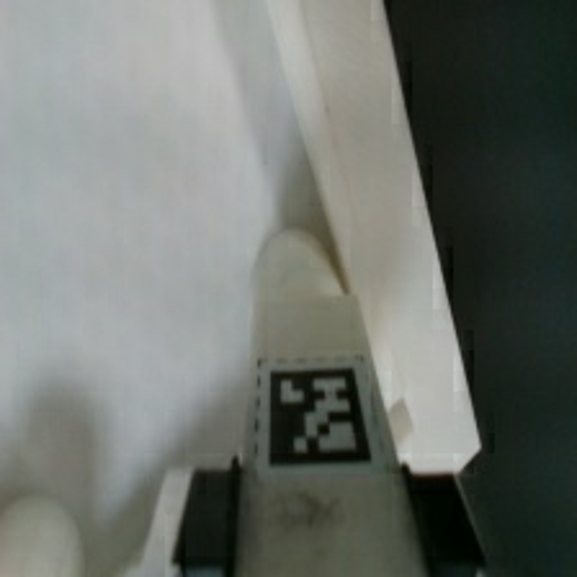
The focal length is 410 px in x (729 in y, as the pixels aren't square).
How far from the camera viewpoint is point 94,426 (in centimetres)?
15.7

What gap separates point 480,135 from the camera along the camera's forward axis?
15.5 cm

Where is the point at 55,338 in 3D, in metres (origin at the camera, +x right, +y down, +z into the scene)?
(-0.086, 0.011, 0.148)

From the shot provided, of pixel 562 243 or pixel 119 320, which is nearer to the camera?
pixel 119 320

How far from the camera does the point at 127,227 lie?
143 mm

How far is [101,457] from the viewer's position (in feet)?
0.527

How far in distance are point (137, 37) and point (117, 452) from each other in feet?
0.293

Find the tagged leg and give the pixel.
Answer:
(315, 413)

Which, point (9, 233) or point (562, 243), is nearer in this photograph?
point (9, 233)

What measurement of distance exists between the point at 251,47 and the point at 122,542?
124mm

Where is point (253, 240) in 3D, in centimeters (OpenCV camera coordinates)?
(-1.4, -0.9, 15.1)

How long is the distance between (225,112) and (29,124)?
0.062 meters

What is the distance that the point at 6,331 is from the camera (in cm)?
14.4

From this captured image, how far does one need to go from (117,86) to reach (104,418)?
71mm

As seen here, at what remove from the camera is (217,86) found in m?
0.138

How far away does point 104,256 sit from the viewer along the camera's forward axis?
14.4 centimetres

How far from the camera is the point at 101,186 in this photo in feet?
0.456
